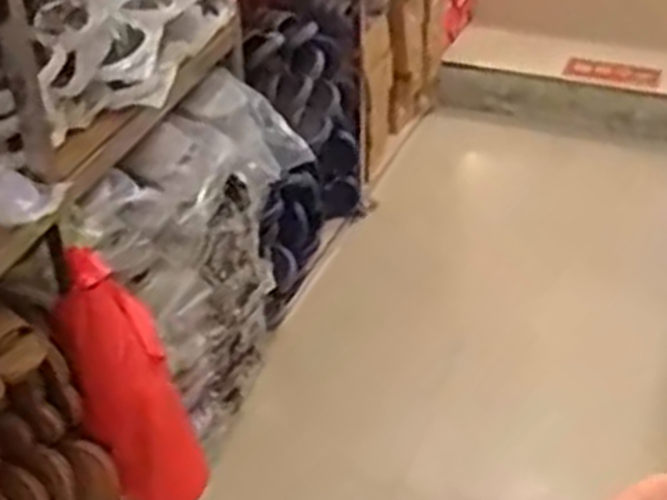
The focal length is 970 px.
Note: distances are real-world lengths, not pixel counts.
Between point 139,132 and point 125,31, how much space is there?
6.80 inches

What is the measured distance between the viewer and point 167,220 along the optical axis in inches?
59.68

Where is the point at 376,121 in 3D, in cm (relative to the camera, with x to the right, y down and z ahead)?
(12.5, -36.7, 278.4)

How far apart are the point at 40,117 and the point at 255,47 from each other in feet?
3.040

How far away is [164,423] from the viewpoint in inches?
56.09

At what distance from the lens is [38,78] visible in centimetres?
122.0

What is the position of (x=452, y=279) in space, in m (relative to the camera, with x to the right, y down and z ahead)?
(0.315, 0.078, 2.534)

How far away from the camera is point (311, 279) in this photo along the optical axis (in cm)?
247.6

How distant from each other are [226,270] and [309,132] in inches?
23.71

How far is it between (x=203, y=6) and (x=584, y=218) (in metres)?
1.324

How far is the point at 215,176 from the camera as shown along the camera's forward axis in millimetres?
1596

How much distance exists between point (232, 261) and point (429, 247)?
821 mm

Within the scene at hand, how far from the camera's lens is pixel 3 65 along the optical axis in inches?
47.13

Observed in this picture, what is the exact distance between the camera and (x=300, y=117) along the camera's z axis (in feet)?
7.620

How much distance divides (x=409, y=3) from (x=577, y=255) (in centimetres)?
87.6

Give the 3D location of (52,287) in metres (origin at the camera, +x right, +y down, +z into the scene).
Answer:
(-0.399, 0.055, 1.390)

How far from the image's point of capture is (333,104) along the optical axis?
240.4 cm

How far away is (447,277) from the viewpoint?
2526 mm
